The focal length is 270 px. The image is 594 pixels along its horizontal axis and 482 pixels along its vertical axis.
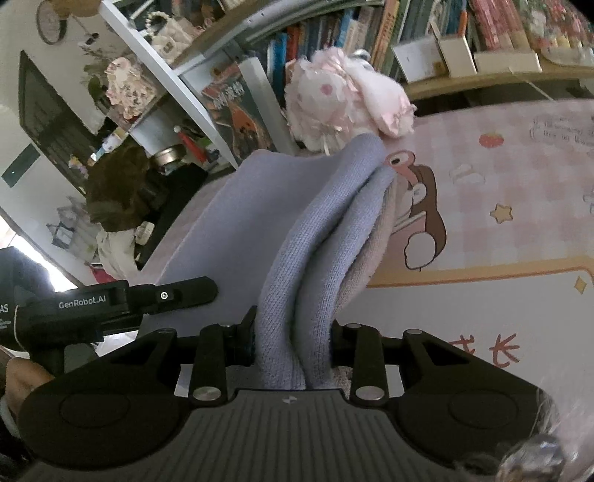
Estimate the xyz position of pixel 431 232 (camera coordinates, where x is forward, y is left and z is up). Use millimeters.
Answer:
(253, -146, 14)

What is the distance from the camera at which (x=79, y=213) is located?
2138 mm

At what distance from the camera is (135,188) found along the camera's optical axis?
0.726 meters

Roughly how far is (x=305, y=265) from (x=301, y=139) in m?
0.458

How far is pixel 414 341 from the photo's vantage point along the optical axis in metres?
0.078

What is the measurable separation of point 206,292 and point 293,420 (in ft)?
0.424

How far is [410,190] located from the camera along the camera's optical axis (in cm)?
30.7

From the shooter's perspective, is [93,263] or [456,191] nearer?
[456,191]

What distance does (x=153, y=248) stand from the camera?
0.694 meters

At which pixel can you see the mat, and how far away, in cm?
[501,222], 20.7 cm

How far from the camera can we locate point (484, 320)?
0.554 ft

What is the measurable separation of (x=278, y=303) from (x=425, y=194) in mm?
263

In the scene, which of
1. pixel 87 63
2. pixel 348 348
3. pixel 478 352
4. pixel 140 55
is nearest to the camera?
pixel 348 348

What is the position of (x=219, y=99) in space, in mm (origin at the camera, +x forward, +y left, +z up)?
(533, 149, 323)

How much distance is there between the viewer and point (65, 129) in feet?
4.616

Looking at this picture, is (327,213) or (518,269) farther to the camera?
(518,269)

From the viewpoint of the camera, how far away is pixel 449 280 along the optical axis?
0.211 metres

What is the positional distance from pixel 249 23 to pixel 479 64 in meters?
0.391
